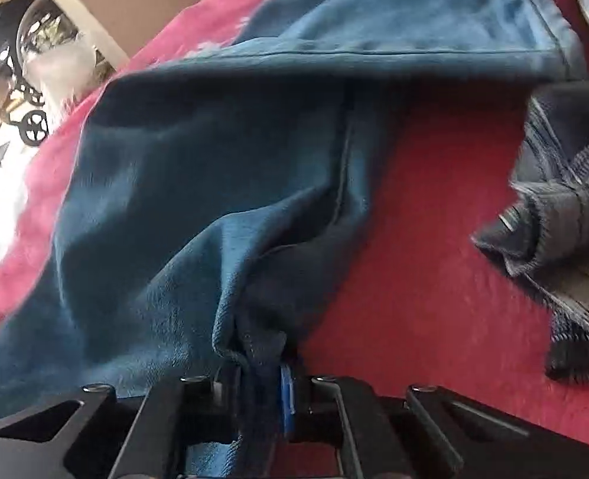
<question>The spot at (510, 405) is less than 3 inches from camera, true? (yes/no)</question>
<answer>No</answer>
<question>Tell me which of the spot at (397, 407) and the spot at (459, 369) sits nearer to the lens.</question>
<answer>The spot at (397, 407)</answer>
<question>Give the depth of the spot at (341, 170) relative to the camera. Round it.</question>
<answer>7 inches</answer>
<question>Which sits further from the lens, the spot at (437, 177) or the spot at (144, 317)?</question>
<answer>The spot at (437, 177)</answer>
